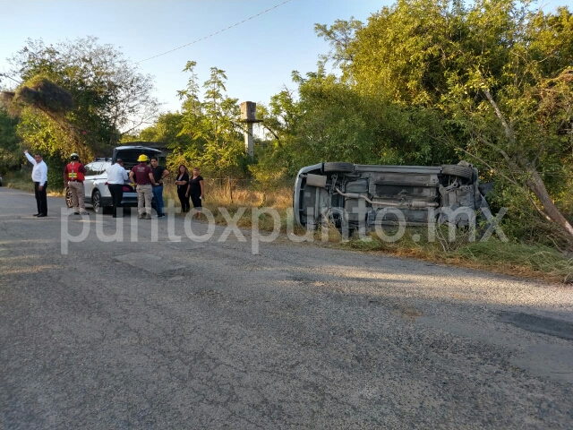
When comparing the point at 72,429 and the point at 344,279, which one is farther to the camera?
the point at 344,279

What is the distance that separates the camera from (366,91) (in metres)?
11.0

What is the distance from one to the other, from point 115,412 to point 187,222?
8.21 m

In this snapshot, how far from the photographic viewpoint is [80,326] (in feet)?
12.5

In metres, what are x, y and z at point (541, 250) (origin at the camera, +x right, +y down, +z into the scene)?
(3.81, 0.53, 6.25)

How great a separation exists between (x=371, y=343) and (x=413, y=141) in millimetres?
7624

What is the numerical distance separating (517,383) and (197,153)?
46.7 ft

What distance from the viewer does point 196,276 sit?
5410mm

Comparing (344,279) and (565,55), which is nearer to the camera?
(344,279)

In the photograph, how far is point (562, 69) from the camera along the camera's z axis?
10.0 metres

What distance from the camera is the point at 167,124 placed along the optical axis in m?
30.7

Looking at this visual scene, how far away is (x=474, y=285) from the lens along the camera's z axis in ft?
17.0

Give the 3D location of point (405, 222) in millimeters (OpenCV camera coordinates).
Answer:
(2168, 139, 7641)

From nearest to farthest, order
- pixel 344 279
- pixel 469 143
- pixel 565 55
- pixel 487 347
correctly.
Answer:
pixel 487 347
pixel 344 279
pixel 469 143
pixel 565 55

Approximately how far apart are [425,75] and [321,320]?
8616 mm

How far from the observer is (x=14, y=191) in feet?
82.9

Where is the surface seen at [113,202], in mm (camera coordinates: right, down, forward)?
(-4678, -351, 11289)

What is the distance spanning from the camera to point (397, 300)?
4504 mm

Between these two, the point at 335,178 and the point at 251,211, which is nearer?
the point at 335,178

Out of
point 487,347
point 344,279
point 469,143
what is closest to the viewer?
point 487,347

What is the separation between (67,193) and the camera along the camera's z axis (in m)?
12.7

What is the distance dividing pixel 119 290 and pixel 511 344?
4.01m

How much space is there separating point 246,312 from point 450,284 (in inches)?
105
